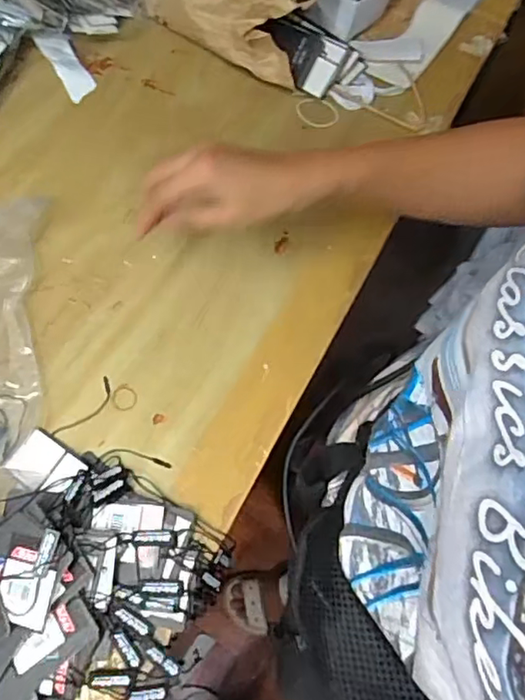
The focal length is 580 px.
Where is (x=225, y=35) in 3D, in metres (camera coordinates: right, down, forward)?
(-0.039, -0.319, 0.545)

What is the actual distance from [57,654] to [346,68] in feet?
1.821

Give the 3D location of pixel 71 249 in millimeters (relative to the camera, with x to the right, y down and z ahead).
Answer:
(-171, -92, 489)

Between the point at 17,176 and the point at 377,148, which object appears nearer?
the point at 377,148

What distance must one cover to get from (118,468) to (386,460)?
7.25 inches

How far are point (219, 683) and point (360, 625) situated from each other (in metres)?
0.908

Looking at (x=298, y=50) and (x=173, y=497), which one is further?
(x=298, y=50)

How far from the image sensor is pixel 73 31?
0.562m

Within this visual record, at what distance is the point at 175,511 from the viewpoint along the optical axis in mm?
414

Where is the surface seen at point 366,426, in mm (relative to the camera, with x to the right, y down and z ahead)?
(74, 52, 455)

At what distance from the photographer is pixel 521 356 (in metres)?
0.270

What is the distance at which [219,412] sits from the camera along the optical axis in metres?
0.447

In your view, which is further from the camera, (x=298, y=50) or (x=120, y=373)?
(x=298, y=50)

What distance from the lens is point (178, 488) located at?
426mm

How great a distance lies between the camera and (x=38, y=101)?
54.5 centimetres

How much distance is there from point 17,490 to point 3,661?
0.100 m

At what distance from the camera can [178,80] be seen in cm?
56.8

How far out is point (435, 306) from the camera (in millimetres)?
1029

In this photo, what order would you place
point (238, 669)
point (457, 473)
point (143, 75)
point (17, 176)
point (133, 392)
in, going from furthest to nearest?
1. point (238, 669)
2. point (143, 75)
3. point (17, 176)
4. point (133, 392)
5. point (457, 473)

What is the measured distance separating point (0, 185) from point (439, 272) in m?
0.745

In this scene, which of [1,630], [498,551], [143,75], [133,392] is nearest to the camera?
[498,551]

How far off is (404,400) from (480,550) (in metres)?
0.130

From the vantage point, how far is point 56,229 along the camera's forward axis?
0.492m
